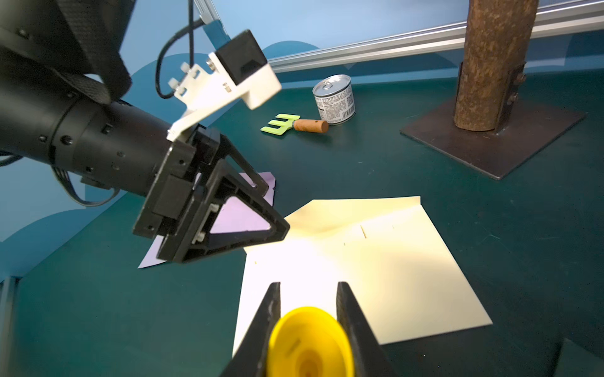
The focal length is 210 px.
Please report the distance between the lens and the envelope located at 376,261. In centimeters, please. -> About 22.3 centimetres
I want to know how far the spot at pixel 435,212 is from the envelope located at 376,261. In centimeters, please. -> About 8.8 centimetres
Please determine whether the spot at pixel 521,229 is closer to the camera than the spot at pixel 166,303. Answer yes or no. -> Yes
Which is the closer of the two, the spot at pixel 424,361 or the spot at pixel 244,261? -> The spot at pixel 424,361
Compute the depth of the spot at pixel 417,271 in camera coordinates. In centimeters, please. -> About 20.5 centimetres
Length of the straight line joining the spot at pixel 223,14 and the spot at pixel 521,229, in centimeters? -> About 82.9 centimetres
